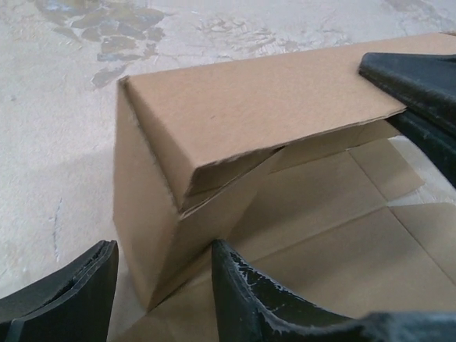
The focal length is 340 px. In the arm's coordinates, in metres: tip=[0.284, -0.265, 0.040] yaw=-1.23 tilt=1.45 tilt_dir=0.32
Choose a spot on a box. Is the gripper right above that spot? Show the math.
Box: at (208, 160)
Spot straight below the gripper: (163, 247)
Error right in the image ≈ 0.001 m
Error up in the image ≈ -0.010 m, after correcting for the viewing angle (in raw pixels, the point is above the landing spot)
Image right, in the arm's axes = (cos(yaw), sin(yaw)) = (cos(-1.23), sin(-1.23)) = (0.334, -0.942)
Image up, in the arm's axes = (-sin(yaw), cos(yaw)) = (0.942, 0.334)
Move = error right · image right + error up · image up = 0.001 · (0.334, -0.942) + (-0.010) · (0.942, 0.334) = (-0.009, -0.004) m
Target = tip + move = (0.284, -0.265) + (-0.009, -0.004) = (0.275, -0.269) m
Length of the move = √((-0.009)² + (-0.004)²) = 0.010 m
Lined up (within 0.02 m)? 0.010 < 0.02, so yes
